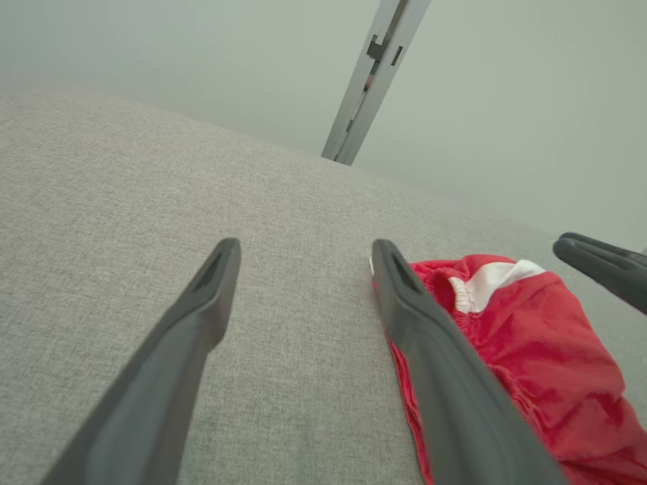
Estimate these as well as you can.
Q1. Of the spot at (503, 120) and the spot at (340, 313), which one is farther from the camera?
A1. the spot at (503, 120)

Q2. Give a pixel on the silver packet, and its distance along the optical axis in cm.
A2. no silver packet in this image

Q3. Find the garment and give the pixel.
A3. (538, 350)

Q4. Find the distance between the spot at (109, 343) and the camera. In cm, please.
A4. approximately 15.5 centimeters

